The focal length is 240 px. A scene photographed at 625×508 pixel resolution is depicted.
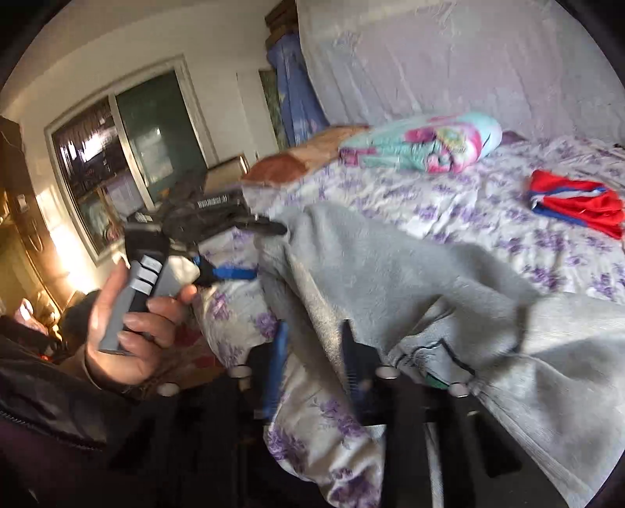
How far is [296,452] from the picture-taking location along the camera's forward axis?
0.151 m

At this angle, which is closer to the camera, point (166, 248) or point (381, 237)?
point (166, 248)

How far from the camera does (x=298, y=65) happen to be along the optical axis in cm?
113.0

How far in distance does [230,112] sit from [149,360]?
1.773 metres

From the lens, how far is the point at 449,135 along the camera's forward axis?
434 millimetres

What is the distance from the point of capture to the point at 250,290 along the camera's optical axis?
0.300m

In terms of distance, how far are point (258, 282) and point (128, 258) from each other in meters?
0.167

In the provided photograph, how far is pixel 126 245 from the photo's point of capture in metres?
0.179

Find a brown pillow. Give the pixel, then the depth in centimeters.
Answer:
(296,165), 74.8 centimeters

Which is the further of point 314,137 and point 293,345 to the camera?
point 314,137

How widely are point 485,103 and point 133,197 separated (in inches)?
89.50

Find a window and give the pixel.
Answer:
[117, 156]

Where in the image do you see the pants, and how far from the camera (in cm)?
[410,274], 21.1 cm

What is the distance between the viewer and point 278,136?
165.8cm

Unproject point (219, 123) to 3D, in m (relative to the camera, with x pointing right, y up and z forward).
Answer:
(-0.672, 1.017, 1.396)

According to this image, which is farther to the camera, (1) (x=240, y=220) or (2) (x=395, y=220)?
(2) (x=395, y=220)

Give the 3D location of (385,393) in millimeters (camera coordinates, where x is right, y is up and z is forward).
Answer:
(25, -45, 74)

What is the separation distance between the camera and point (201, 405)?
6.6 cm

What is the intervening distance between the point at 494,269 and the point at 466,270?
0.029 m

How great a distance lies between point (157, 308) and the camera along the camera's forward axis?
175mm
